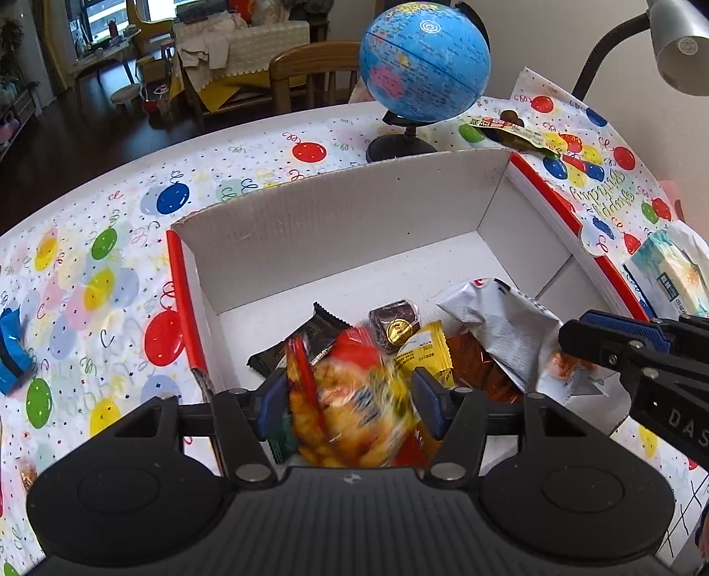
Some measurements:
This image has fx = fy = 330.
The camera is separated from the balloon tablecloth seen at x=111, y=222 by 315 millimeters.
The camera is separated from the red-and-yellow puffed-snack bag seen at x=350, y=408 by 128 millimeters.
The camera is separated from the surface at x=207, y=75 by 1341 millimeters.
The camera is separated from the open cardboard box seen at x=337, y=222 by 242 millimeters.
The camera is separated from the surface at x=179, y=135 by 1652 millimeters.
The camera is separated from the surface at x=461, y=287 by 202 millimeters.
